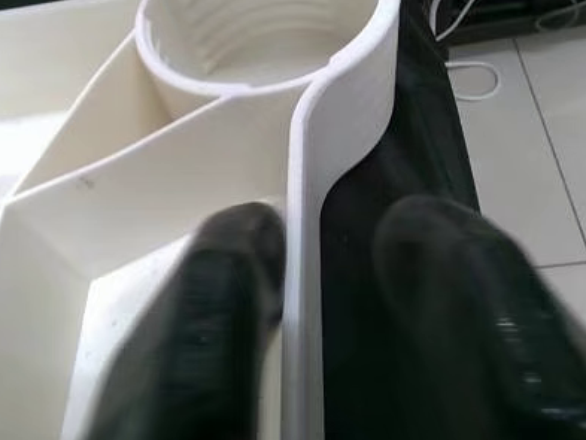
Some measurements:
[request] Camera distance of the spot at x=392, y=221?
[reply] Approximately 3.9 inches.
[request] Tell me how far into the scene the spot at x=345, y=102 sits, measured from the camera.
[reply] Maybe 5.3 inches.
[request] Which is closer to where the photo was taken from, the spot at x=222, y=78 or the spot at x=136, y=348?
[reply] Going with the spot at x=136, y=348.
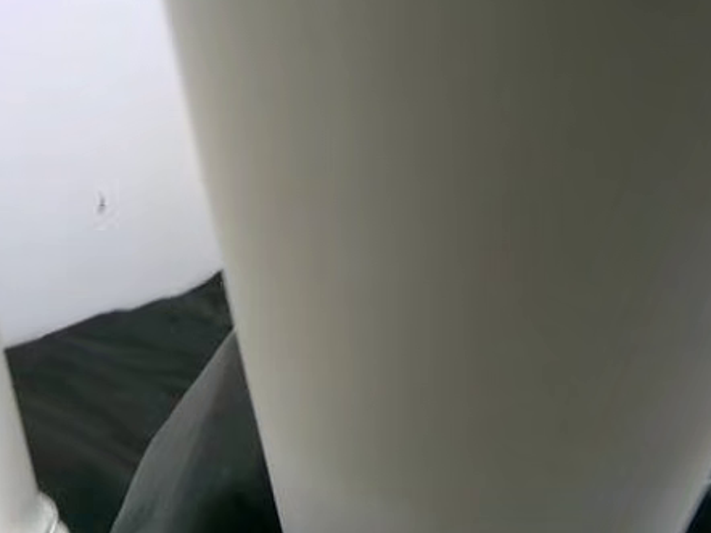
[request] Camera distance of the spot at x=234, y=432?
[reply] Approximately 2.7 inches.
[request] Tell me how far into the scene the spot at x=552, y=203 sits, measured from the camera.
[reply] Maybe 1.9 inches.
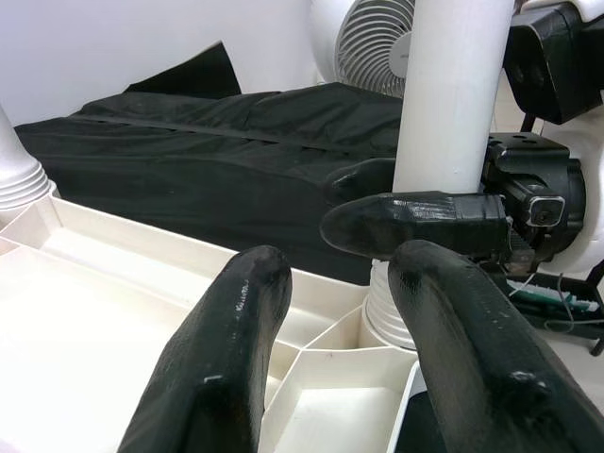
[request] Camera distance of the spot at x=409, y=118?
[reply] Approximately 6.8 inches.
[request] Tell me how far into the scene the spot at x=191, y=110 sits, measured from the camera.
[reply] Maybe 20.9 inches.
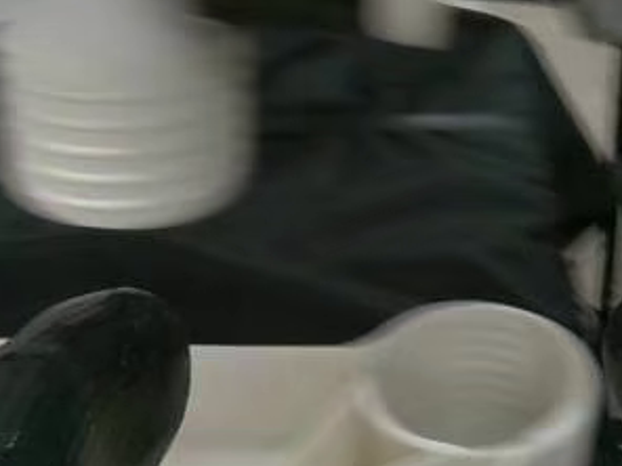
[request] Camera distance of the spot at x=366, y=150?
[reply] Approximately 16.8 inches.
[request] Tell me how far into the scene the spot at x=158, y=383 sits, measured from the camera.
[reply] Maybe 3.6 inches.
